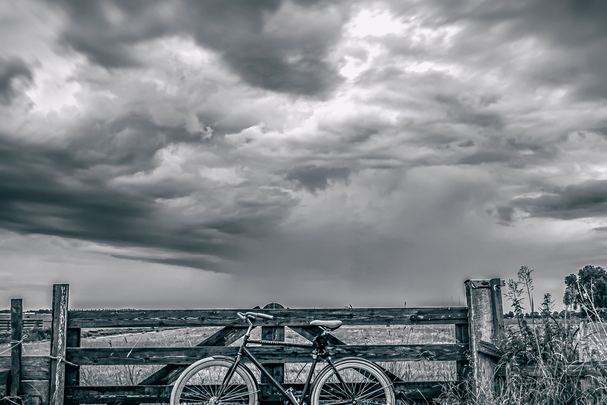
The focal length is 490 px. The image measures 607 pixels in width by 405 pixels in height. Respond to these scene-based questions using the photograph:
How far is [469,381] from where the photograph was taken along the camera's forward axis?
18.0 ft

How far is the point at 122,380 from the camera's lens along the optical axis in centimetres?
843

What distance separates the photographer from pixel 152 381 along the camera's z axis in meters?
5.78

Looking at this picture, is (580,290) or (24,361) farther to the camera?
(24,361)

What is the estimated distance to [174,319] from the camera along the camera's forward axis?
5.94 m

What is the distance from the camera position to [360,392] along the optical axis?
560cm

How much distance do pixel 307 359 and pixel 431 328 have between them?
2169 mm

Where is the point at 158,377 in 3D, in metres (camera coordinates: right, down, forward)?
(-1.68, 2.06, 5.81)

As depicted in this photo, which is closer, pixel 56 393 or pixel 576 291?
pixel 576 291

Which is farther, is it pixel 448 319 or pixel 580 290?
pixel 448 319

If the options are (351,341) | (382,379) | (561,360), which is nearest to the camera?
(561,360)

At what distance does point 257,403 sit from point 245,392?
0.61ft

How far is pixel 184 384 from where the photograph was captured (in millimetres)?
5478

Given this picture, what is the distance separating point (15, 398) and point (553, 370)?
569 cm

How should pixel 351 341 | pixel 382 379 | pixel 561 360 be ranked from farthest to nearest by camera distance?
pixel 351 341
pixel 382 379
pixel 561 360

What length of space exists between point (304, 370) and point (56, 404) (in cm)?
452

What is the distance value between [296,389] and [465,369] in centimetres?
203

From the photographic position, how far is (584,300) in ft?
15.1

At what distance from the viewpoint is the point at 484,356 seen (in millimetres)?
5353

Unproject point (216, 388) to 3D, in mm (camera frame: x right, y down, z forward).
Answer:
(-978, 2135, 5591)

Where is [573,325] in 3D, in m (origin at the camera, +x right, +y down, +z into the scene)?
(2.69, 1.23, 4.60)

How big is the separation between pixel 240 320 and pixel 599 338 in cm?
386

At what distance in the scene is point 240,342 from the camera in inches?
233
